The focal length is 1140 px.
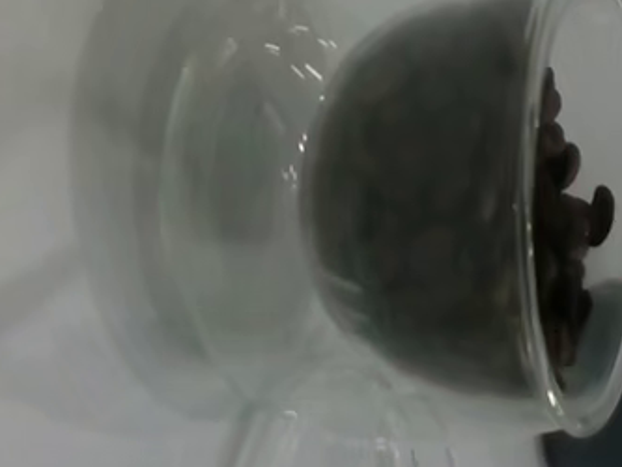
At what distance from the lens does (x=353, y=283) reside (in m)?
0.202

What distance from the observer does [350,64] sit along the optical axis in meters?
0.217

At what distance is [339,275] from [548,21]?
0.057 metres

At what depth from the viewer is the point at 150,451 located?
0.225m

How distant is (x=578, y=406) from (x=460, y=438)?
0.160 metres

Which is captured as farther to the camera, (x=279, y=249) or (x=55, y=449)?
(x=279, y=249)

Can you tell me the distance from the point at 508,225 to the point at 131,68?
0.276 feet

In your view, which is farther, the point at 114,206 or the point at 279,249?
the point at 279,249

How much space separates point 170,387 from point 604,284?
0.306ft

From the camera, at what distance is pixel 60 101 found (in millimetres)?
203

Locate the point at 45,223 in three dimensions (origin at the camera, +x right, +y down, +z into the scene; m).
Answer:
(-0.045, -0.002, 0.200)

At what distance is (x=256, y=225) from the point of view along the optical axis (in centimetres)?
25.4

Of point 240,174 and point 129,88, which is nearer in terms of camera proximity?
point 129,88

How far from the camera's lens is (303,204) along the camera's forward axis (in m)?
0.213

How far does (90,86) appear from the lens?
0.210m

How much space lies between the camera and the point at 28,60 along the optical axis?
197 mm

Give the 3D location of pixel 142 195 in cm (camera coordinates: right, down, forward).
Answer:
(-3.2, -0.7, 22.2)

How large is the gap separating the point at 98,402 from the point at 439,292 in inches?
2.68

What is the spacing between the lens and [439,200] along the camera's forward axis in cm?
18.3

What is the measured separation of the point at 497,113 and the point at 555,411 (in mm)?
54

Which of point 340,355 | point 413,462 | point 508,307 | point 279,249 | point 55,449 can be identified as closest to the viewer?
point 508,307

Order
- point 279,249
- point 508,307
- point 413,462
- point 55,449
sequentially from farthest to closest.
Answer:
point 413,462, point 279,249, point 55,449, point 508,307

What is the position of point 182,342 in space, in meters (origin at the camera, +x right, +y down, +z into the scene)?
(-0.026, 0.022, 0.233)
